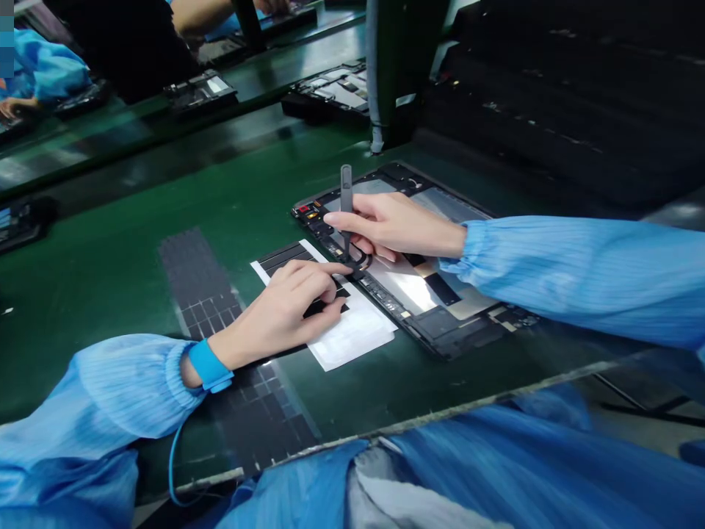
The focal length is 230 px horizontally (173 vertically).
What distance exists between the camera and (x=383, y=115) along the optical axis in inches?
11.46

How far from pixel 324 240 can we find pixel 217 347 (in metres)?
0.168

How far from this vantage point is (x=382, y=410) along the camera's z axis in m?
0.180

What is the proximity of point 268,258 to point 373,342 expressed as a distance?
0.148 metres

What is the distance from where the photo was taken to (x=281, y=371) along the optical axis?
191mm

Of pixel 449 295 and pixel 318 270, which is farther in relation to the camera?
pixel 449 295

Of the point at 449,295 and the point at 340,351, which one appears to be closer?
the point at 340,351

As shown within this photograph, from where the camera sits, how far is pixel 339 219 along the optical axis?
0.202 metres

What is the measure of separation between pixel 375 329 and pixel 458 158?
0.271 m

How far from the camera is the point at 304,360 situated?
197mm

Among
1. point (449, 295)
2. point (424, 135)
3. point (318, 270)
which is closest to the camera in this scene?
point (318, 270)

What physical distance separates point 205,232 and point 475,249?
11.71 inches

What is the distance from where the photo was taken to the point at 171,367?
14.5 centimetres

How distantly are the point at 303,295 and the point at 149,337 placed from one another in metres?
0.163

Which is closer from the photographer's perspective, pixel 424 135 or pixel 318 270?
pixel 318 270

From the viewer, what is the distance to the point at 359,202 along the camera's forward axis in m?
0.207

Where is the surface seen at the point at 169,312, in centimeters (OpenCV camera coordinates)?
(-20.2, 7.2, 21.3)

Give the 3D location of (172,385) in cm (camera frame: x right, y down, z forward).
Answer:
(-12.8, 11.7, 13.8)

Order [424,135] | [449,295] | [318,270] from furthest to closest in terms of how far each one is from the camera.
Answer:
[424,135] → [449,295] → [318,270]

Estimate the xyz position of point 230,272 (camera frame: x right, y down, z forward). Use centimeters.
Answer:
(-14.2, 1.2, 24.4)

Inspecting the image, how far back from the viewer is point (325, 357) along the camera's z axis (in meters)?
0.192

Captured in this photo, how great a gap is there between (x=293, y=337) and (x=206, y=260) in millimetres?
176

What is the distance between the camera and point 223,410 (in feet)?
0.566
